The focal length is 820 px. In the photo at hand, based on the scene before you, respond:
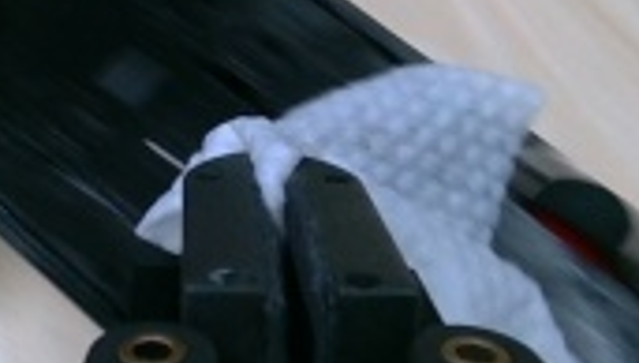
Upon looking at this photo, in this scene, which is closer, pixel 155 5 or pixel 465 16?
pixel 155 5

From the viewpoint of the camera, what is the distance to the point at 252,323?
7.2 centimetres

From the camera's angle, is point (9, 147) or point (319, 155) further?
point (9, 147)

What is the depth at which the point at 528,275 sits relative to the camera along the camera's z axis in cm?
10.8

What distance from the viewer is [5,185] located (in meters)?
0.131

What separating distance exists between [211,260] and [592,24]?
0.432 ft

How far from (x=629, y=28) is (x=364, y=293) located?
0.433 ft

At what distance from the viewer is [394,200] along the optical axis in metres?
0.102

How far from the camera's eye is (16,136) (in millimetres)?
133

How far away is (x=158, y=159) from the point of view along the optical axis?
0.445ft

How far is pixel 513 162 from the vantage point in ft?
0.346

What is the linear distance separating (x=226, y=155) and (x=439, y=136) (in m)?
0.026

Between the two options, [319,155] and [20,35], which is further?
[20,35]

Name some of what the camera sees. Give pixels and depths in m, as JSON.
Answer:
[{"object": "white wet wipe", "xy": [439, 151], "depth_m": 0.102}]

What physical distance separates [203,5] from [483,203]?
0.067m

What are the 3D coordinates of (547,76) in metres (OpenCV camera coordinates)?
(0.045, -0.022, 0.175)

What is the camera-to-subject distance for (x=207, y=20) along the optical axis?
5.67 inches

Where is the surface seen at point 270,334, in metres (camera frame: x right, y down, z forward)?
(-0.005, 0.014, 0.074)
